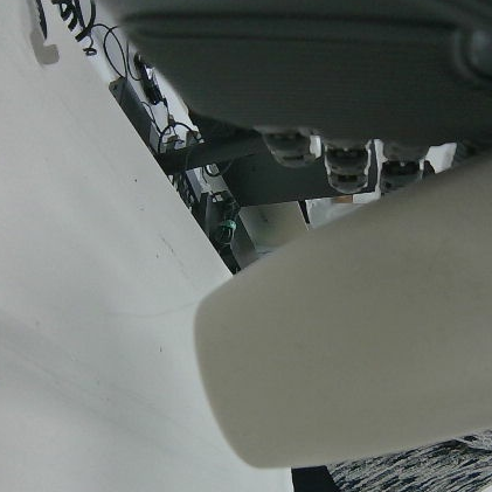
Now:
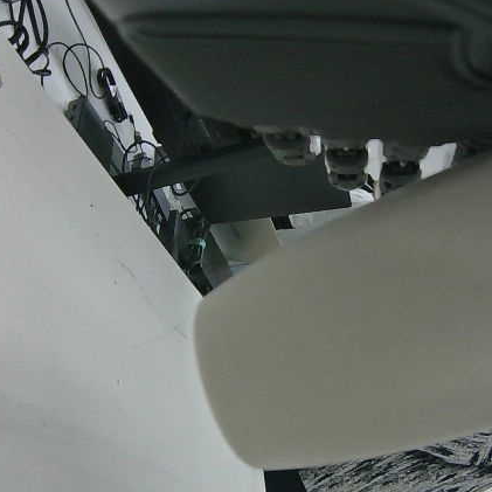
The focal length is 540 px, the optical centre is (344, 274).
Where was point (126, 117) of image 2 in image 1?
[161, 100]
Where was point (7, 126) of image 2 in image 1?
[62, 99]
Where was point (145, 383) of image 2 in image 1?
[184, 354]
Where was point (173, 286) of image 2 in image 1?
[208, 264]
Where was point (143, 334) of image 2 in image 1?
[182, 307]
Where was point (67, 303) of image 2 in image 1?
[116, 271]
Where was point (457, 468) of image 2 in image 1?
[480, 453]
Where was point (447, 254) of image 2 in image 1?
moved
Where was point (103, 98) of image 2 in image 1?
[140, 81]
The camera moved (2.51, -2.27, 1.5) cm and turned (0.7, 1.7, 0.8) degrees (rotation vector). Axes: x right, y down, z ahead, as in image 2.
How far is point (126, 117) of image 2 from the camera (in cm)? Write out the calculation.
In image 1: (161, 100)
Lens distortion: small
Without the rotation = (161, 100) rotated by (-0.7, -1.7, -0.8) degrees = (141, 108)
Disparity in x = 141 - 126 = 15 px
Pixels from centre = 141 - 344 = -203 px
Depth = (focal length * move right - pixels from centre * move ahead) / disparity = (540 * 2.51 - (-203) * 1.5) / 15 = (1355.4 - (-304.5)) / 15 = 1659.9 / 15 = 110.7 cm
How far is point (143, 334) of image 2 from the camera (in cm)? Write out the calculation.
In image 1: (182, 307)
Lens distortion: small
Without the rotation = (182, 307) rotated by (-0.7, -1.7, -0.8) degrees = (165, 316)
Disparity in x = 165 - 143 = 22 px
Pixels from centre = 165 - 344 = -179 px
Depth = (focal length * move right - pixels from centre * move ahead) / disparity = (540 * 2.51 - (-179) * 1.5) / 22 = (1355.4 - (-268.5)) / 22 = 1623.9 / 22 = 73.8 cm
